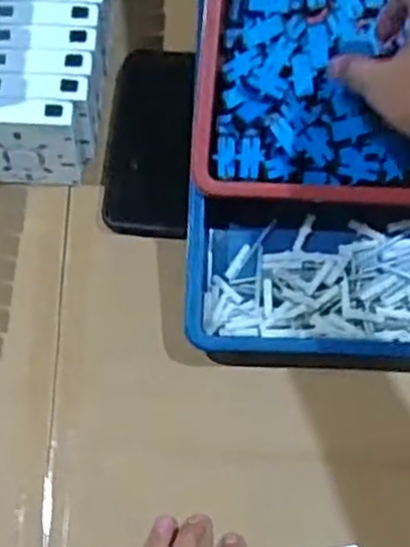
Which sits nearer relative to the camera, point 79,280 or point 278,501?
point 278,501

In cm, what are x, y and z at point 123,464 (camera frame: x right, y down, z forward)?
(-6.1, 14.4, 50.1)

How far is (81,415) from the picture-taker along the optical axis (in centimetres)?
51.1

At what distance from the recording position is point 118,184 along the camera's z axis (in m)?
0.586

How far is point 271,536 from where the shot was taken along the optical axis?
48.7 cm

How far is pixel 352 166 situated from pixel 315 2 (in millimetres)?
120

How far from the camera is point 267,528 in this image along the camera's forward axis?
0.489 metres

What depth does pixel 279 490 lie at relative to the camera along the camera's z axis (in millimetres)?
499

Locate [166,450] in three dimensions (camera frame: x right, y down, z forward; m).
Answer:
(-0.029, 0.135, 0.507)

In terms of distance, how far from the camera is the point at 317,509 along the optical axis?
495mm

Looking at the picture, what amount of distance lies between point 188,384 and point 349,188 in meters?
0.182

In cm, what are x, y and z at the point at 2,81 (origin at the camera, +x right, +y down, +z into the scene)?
(-15.3, -14.1, 52.6)

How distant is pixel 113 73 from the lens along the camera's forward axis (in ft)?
2.058

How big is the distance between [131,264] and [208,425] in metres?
0.145

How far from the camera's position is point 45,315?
541 millimetres

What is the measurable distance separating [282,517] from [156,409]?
122 mm

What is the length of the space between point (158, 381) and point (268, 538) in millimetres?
142

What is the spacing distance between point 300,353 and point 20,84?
29.3cm

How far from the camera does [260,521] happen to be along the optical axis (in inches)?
19.31

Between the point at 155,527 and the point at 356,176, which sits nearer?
the point at 155,527
